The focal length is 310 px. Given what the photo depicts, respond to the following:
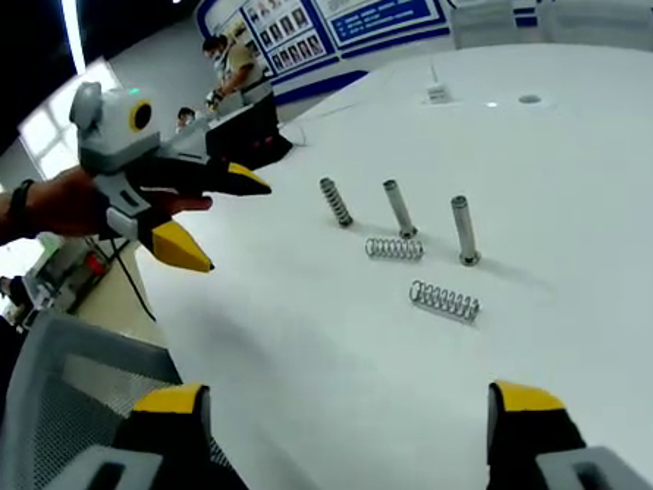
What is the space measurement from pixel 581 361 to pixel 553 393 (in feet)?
0.088

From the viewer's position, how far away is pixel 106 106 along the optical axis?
0.179 metres

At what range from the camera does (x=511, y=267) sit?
0.648ft

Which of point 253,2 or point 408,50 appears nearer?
point 408,50

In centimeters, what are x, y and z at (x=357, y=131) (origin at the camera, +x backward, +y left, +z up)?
(-55.5, -5.6, 21.5)

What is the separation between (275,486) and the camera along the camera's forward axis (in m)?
0.152

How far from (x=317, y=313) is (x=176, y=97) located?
189.77 inches

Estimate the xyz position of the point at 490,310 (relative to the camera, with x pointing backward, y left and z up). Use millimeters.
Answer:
(-183, -109, -44)

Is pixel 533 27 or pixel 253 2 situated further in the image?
pixel 253 2

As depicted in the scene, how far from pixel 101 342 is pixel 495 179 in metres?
0.453

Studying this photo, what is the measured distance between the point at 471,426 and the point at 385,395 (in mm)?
58

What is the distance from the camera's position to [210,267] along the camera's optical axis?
7.85 inches

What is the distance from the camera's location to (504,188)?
26.2 cm

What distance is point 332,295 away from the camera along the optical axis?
0.866 ft

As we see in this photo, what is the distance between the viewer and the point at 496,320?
175mm

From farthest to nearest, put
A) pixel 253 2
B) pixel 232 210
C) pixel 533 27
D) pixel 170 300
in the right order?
pixel 253 2
pixel 533 27
pixel 232 210
pixel 170 300

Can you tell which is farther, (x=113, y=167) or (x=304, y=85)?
(x=304, y=85)

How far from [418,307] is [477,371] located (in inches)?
2.69

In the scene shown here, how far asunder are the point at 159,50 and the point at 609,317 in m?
5.227

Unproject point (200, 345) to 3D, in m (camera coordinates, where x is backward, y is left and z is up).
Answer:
(-0.291, 0.132, -0.104)

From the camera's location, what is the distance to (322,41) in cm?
257.6

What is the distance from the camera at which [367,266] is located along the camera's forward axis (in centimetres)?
27.1

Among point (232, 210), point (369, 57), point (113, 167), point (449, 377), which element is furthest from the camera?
point (369, 57)
